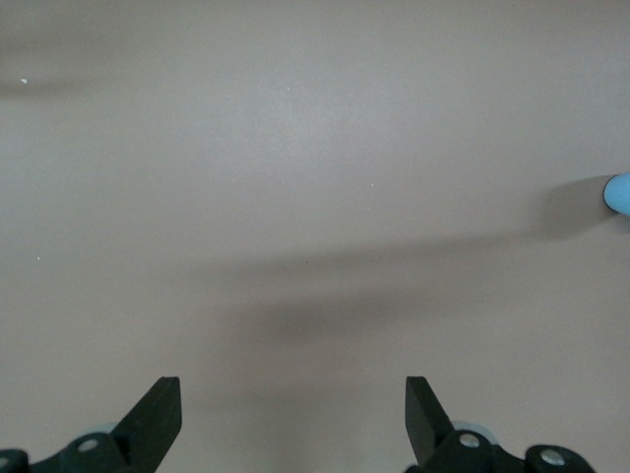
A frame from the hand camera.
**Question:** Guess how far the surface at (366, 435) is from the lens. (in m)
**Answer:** Approximately 0.621 meters.

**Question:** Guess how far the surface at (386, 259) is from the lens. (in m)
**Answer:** Approximately 0.570 meters.

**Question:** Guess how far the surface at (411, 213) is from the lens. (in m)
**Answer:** Approximately 0.559 meters.

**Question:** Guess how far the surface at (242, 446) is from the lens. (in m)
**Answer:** Approximately 0.623 meters.

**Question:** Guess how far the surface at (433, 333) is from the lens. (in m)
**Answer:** Approximately 0.591 meters.

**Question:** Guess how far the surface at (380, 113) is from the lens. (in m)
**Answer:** Approximately 0.534 meters.

